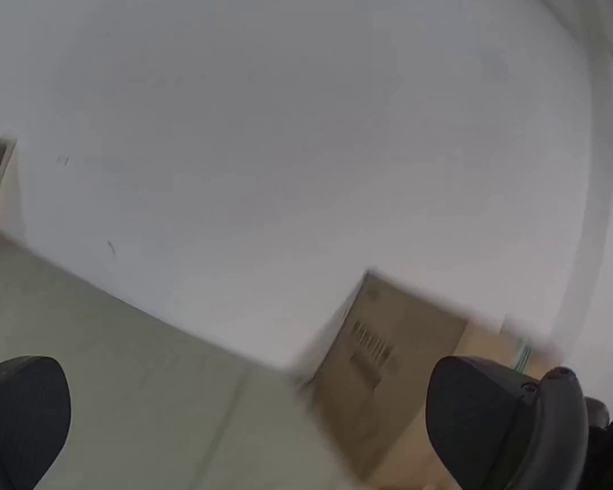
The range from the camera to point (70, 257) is 97.9 cm.
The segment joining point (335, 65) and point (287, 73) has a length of 20.5 cm.
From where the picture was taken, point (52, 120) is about 90.1 cm away.
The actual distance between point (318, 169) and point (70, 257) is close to 100.5 cm.
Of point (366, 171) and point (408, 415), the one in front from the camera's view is point (408, 415).
